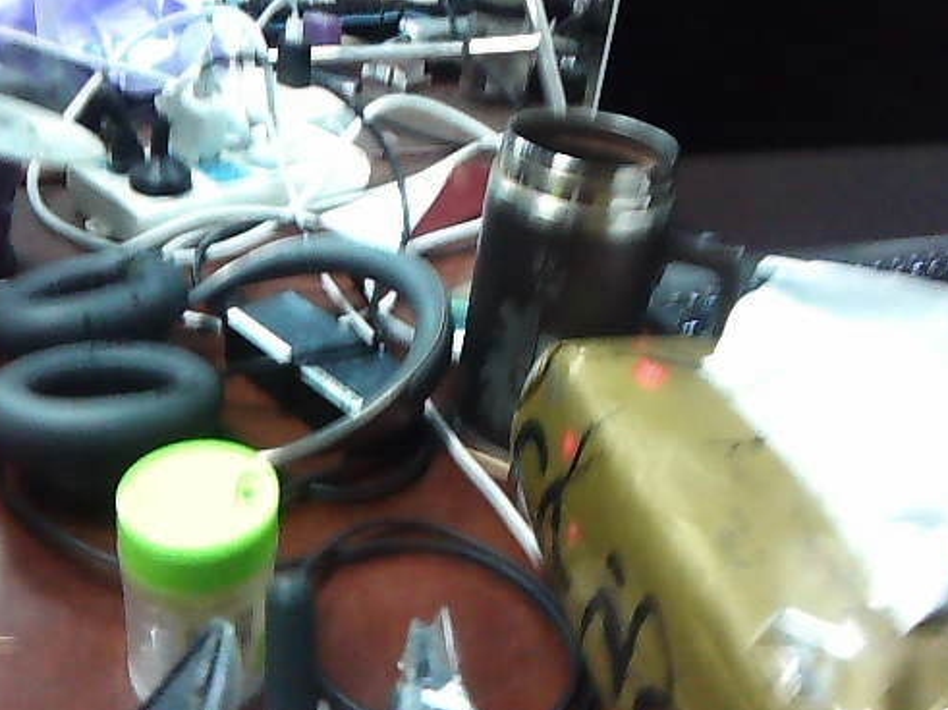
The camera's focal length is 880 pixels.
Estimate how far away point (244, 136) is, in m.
0.656
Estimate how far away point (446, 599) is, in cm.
36.0
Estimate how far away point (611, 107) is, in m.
0.434
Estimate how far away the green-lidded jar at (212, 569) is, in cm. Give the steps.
Physical span ≈ 4.8 cm
Endpoints: (118, 566), (272, 572)
Span in pixels = √((272 - 118)² + (572 - 566)²) = 154 px
Distance from the camera = focal length · physical span / span in pixels = 880 · 4.8 / 154 = 27.4 cm
